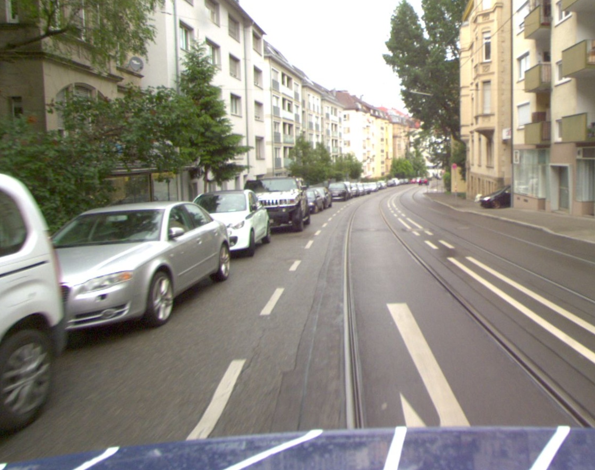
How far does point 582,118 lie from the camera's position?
1561cm

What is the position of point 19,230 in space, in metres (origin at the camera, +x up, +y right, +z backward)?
(0.07, -2.00, -4.18)

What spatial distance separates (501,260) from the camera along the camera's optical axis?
9449mm

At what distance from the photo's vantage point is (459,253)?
10561 mm

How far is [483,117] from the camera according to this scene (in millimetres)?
30341

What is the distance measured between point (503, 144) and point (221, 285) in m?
25.8

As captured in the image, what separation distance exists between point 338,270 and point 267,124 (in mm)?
35834

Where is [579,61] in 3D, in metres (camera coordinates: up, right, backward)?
(6.33, 10.39, -15.47)

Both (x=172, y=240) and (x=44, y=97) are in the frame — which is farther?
(x=44, y=97)

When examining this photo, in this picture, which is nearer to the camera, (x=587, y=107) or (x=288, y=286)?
(x=288, y=286)

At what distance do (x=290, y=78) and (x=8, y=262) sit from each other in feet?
194

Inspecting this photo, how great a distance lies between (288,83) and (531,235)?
4773cm

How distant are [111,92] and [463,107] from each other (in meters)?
32.9

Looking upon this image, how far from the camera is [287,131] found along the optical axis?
58224 mm

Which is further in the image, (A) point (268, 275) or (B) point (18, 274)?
(A) point (268, 275)

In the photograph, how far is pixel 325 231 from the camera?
56.5 ft

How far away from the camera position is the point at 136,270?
19.5ft

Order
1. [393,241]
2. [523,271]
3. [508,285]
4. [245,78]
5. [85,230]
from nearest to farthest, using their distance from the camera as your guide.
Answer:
[508,285] < [85,230] < [523,271] < [393,241] < [245,78]

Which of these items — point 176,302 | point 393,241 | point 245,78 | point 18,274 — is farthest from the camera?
point 245,78

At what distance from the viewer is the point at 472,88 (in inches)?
1544

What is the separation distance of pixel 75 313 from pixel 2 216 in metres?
1.60

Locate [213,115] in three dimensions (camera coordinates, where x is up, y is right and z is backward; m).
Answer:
(6.33, -4.10, -26.31)

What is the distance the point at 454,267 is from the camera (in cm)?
890
